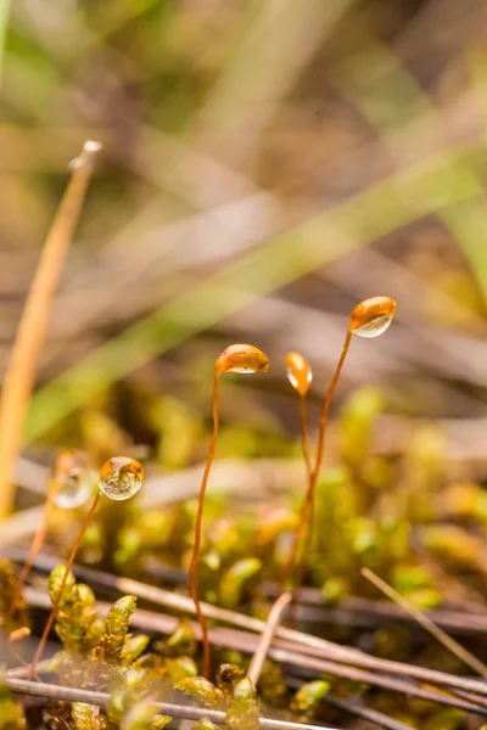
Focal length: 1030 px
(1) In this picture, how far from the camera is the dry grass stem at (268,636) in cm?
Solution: Looks like 4.6 cm.
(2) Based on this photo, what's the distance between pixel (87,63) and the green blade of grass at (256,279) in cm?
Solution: Somewhere around 2.6 cm.
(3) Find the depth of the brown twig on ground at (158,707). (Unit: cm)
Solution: Close to 3.9 cm.
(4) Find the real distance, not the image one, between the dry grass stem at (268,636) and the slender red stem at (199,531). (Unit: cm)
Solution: Straight line: 0.8 cm.
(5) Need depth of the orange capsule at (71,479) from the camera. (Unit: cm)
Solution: Looks like 4.9 cm.
